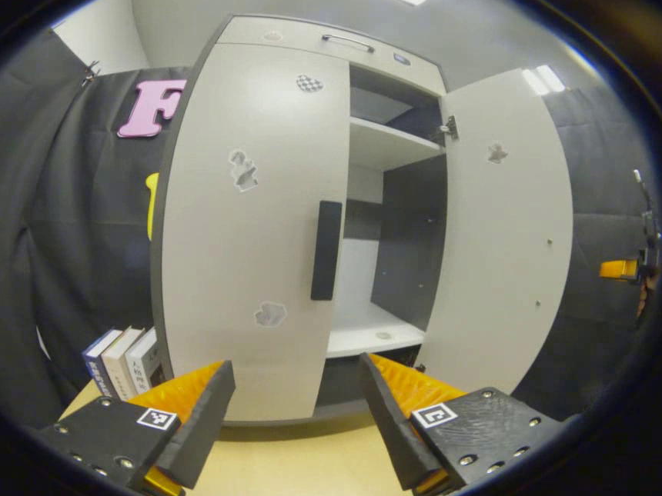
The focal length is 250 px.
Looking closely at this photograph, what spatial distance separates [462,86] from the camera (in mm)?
384

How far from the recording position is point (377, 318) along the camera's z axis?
60.3 cm

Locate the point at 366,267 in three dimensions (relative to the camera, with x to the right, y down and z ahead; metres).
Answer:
(0.107, 0.067, 0.720)

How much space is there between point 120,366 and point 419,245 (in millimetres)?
725

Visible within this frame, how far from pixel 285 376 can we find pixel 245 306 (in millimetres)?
174

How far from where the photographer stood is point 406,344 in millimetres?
474

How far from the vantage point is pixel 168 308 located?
0.950 ft

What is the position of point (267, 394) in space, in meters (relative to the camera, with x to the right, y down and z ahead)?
(-0.104, 0.311, 0.369)

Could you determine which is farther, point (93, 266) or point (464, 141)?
point (93, 266)

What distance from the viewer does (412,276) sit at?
58.0cm

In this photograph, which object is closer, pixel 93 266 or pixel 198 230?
pixel 198 230

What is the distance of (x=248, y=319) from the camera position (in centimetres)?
33.6

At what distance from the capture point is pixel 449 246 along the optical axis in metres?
0.47

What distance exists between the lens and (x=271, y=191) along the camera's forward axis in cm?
32.7

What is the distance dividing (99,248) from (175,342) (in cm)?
65.1

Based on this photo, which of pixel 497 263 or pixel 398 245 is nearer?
pixel 497 263

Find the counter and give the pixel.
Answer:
[295,469]

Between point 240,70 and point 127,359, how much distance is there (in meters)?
0.65
